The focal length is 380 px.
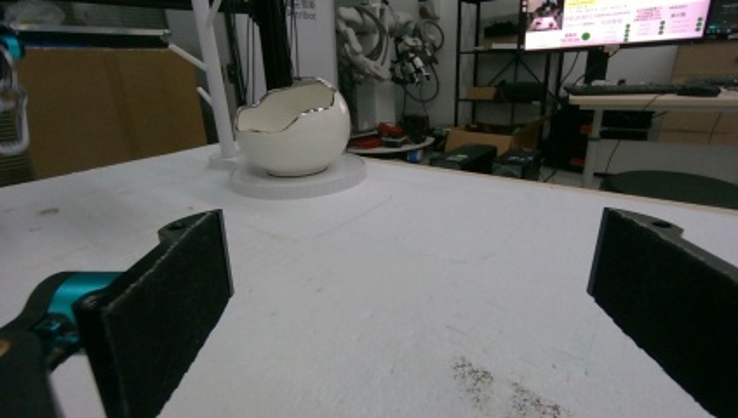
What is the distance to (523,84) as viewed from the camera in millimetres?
2787

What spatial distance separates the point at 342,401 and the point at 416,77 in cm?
295.3

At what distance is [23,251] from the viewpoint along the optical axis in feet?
1.01

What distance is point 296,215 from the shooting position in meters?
0.35

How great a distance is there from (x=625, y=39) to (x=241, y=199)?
1.61 meters

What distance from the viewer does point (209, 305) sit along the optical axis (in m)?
0.09

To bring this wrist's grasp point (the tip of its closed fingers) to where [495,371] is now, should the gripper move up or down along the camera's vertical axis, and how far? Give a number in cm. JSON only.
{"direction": "down", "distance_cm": 6.4}

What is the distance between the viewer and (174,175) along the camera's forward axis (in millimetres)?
521

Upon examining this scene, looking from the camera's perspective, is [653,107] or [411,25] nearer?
[653,107]

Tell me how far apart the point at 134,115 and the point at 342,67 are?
1.77m

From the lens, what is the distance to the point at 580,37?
4.799 ft

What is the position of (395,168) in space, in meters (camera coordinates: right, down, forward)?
(0.036, -0.053, 0.495)

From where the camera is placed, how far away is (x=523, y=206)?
1.129 ft

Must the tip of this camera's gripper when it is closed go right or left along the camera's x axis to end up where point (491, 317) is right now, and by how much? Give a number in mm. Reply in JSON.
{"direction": "right", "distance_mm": 56}

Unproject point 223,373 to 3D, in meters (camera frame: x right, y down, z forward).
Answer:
(-0.066, 0.075, 0.171)

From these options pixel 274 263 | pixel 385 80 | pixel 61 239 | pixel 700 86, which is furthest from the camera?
pixel 385 80

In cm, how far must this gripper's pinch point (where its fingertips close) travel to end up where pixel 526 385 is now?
9.8

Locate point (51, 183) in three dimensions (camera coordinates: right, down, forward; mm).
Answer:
(-430, -34, 509)

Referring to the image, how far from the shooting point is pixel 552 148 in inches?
93.32

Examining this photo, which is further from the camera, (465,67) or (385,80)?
(465,67)

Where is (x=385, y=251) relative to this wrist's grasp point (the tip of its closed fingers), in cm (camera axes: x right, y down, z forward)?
(0.4, 2.5, 16.3)

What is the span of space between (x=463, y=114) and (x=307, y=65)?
1580 mm

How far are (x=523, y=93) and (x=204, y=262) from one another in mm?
3079

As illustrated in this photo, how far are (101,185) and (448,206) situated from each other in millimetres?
444

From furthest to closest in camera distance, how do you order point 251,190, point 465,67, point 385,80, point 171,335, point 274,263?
point 465,67 → point 385,80 → point 251,190 → point 274,263 → point 171,335

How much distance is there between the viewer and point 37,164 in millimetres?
1011

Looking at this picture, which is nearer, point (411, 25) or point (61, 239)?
point (61, 239)
